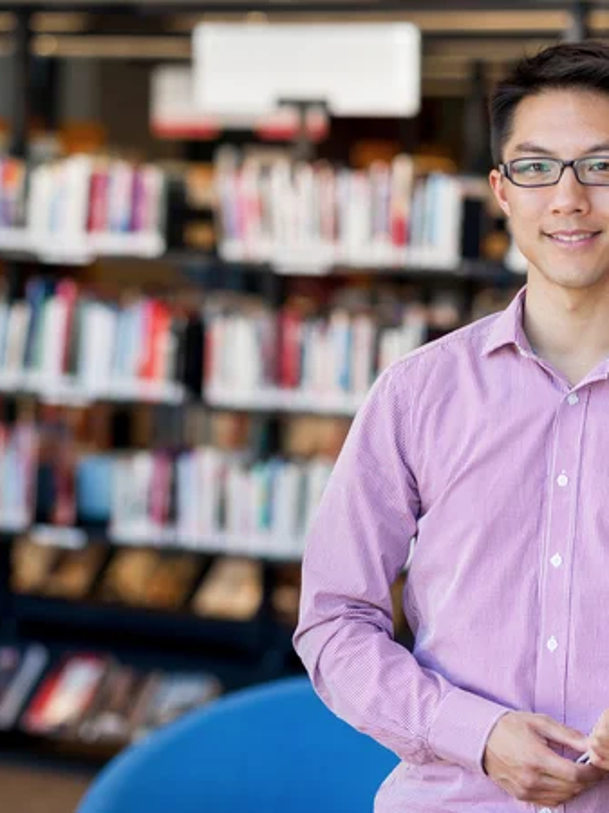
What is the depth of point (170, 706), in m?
5.387
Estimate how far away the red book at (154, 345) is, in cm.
531.6
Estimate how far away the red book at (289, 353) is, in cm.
521.1
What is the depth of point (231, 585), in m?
5.844
